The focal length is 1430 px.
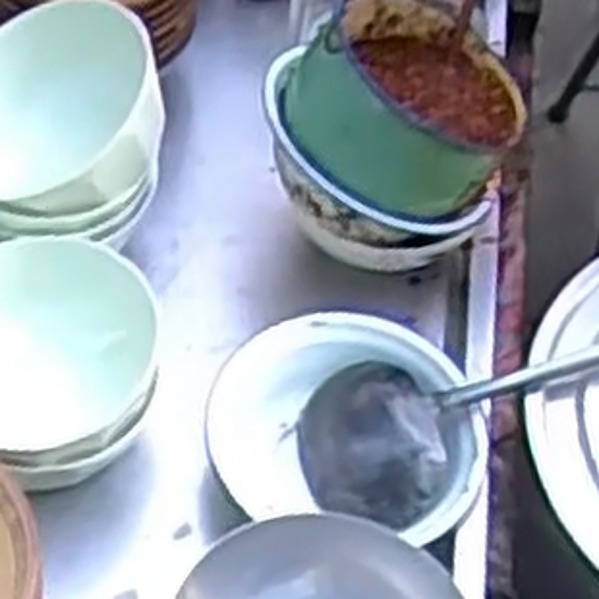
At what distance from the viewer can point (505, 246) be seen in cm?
120.3

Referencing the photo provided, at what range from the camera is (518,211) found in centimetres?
122.3

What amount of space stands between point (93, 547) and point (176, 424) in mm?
119

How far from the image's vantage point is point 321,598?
2.922ft

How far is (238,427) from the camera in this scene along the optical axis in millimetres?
1075

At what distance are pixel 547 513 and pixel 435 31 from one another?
37.5 cm

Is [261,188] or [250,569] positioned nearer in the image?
[250,569]

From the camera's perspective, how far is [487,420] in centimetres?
103.5

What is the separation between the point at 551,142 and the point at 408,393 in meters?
0.800

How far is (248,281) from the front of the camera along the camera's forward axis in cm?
113.1

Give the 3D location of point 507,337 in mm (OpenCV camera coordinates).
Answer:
(165, 30, 1149)

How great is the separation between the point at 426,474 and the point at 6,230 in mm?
344

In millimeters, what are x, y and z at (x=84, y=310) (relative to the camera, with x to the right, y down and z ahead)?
(-156, 8, 1029)

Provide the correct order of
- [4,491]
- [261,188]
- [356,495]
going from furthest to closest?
[261,188] → [356,495] → [4,491]

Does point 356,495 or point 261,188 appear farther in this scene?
point 261,188

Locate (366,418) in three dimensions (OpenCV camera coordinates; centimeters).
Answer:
(4.7, 8.5, 102.8)

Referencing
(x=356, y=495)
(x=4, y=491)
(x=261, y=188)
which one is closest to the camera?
(x=4, y=491)

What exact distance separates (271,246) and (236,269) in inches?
1.32

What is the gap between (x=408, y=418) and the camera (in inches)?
39.97

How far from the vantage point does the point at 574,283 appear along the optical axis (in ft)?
3.544

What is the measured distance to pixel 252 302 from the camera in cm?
112.1

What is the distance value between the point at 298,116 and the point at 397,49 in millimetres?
113
